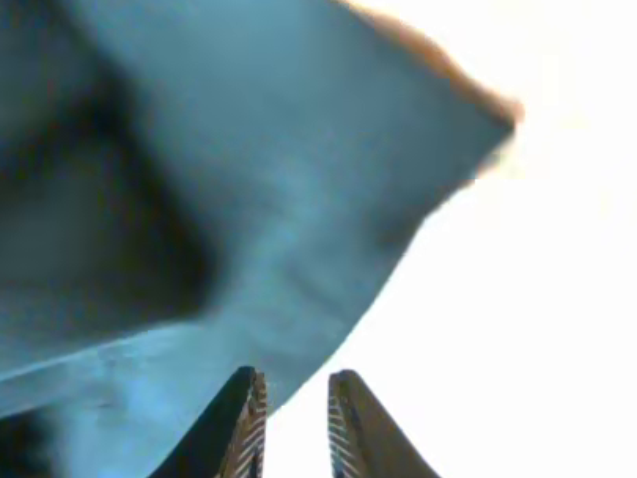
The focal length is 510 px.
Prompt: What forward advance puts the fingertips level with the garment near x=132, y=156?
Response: 74 mm.

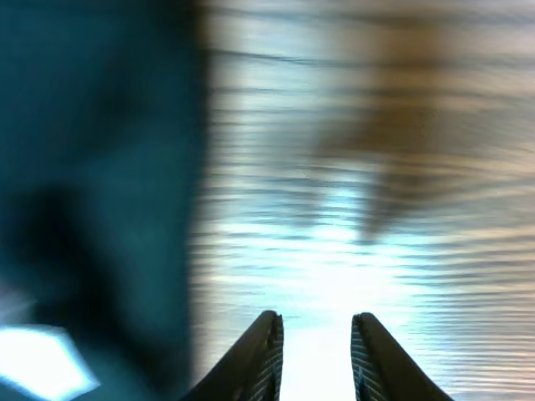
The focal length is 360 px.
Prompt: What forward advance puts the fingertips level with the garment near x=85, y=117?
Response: 30 mm.

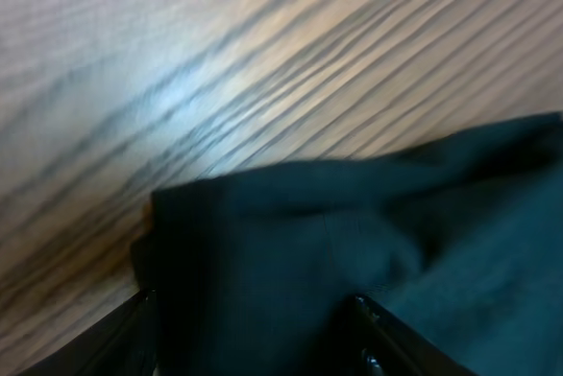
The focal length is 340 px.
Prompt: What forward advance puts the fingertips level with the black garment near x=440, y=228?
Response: 46 mm.

